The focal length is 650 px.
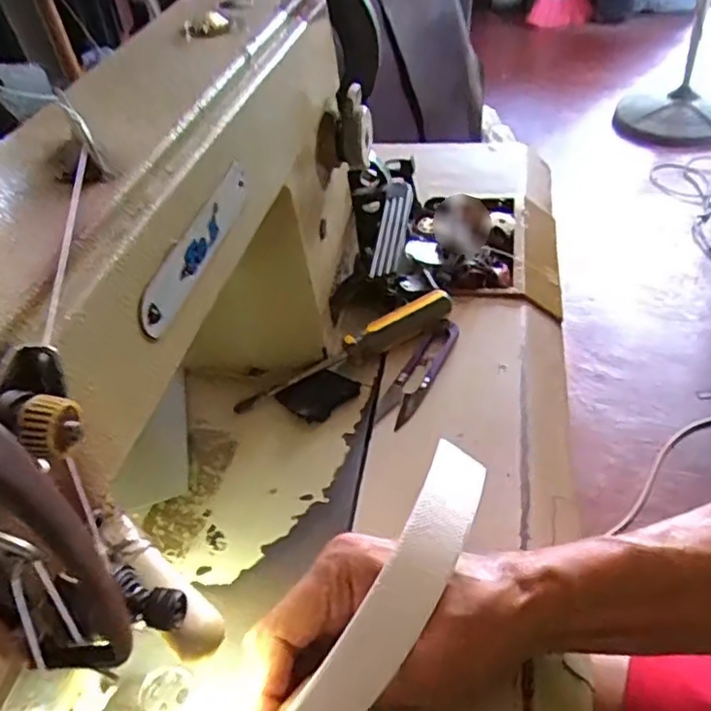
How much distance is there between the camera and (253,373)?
46.5cm

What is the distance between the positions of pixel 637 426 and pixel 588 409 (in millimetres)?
104

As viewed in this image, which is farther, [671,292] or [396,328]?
[671,292]

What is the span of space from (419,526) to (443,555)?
0.015 metres

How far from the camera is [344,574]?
10.28 inches

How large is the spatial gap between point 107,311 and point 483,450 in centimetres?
25.9

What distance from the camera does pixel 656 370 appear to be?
4.996ft

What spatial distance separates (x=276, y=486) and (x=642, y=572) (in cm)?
20.3

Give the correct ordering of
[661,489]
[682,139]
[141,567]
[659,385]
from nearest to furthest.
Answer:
[141,567] → [661,489] → [659,385] → [682,139]

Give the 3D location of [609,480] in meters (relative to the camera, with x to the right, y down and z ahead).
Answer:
(0.500, 0.246, 1.300)

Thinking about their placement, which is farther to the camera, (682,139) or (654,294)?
(682,139)

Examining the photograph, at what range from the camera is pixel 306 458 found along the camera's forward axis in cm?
40.7

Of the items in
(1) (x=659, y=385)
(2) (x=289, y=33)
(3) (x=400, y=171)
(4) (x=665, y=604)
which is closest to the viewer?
(4) (x=665, y=604)

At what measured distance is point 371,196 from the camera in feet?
1.741

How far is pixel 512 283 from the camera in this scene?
20.39 inches

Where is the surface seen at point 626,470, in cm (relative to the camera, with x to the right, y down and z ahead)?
(54.1, 23.0, 131.9)

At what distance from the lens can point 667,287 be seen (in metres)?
1.757

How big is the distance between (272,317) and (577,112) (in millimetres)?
2588

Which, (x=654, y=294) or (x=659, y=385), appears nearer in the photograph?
(x=659, y=385)

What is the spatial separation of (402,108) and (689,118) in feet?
5.048

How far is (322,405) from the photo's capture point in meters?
0.427

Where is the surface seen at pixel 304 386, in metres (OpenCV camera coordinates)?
(-0.034, 0.021, 0.441)

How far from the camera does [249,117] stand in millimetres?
305
